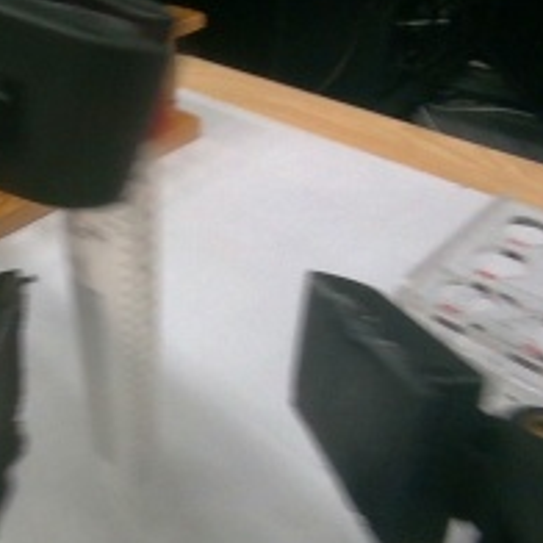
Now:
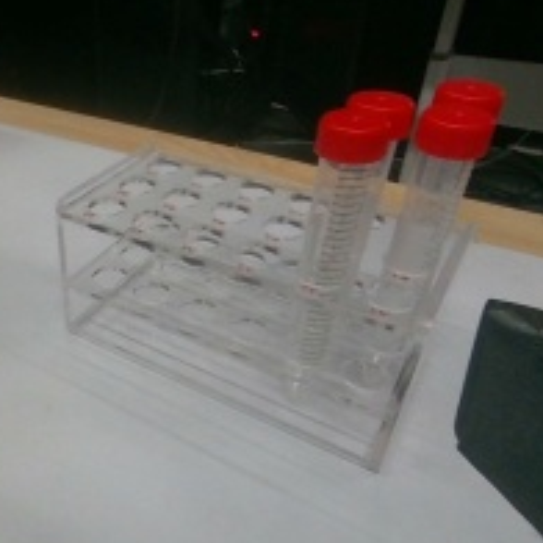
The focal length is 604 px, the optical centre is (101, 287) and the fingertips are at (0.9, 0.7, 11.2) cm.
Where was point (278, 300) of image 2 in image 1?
out of view
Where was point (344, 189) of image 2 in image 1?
out of view
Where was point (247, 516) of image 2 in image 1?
out of view
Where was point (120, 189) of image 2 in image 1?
[478, 263]
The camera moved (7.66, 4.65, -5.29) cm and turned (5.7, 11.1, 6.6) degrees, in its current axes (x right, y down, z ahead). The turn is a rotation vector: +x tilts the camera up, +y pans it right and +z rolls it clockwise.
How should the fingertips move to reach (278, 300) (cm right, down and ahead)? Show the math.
In image 1: out of view, so can't triangulate
Estimated depth ≈ 23.8 cm
Right of the camera = (x - centre x) * depth / focal length = (278 - 101) * 23.8 / 604 = 7.0 cm
Down from the camera = (y - centre y) * depth / focal length = (300 - 287) * 23.8 / 604 = 0.5 cm
Offset = (right, down, depth) - fingertips = (7.0, 0.5, 23.8) - (0.9, 0.7, 11.2) = (6.1, -0.2, 12.6) cm
Between the fingers? no
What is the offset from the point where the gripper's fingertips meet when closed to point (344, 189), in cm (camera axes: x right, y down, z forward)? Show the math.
In image 1: out of view, so can't triangulate
Estimated depth ≈ 18.9 cm
Right of the camera = (x - centre x) * depth / focal length = (344 - 101) * 18.9 / 604 = 7.6 cm
Down from the camera = (y - centre y) * depth / focal length = (189 - 287) * 18.9 / 604 = -3.1 cm
Offset = (right, down, depth) - fingertips = (7.6, -3.1, 18.9) - (0.9, 0.7, 11.2) = (6.7, -3.8, 7.7) cm
Between the fingers? no
